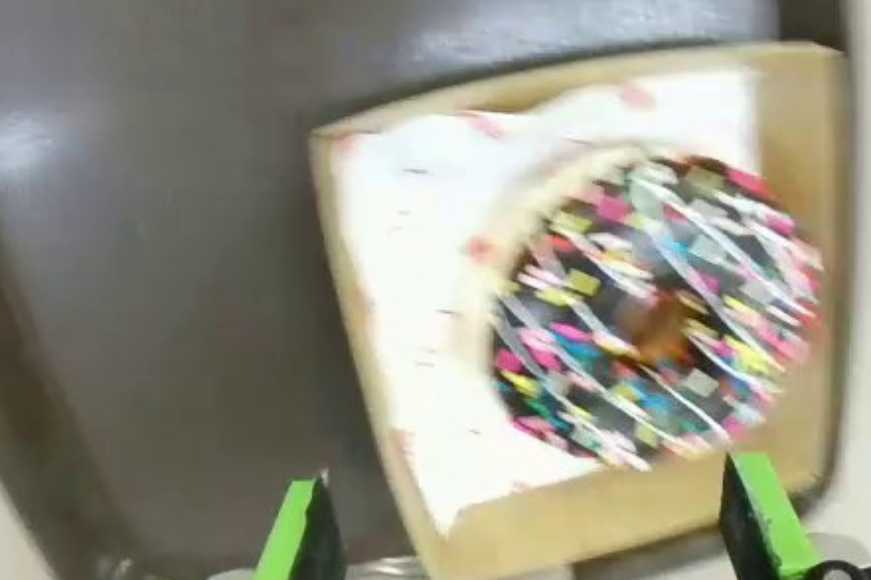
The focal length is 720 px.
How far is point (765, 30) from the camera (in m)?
0.203
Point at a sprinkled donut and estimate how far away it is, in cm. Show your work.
Position in the image: (654, 300)
Endpoints: (610, 461), (697, 158)
Span in the image = sqrt((697 - 610)^2 + (461 - 158)^2) = 315 px
Real span: about 8.7 cm
Distance from the camera = focal length * real span / span in the image = 720 * 8.7 / 315 = 19.9 cm
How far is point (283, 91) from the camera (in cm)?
18.7
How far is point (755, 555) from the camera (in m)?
0.111
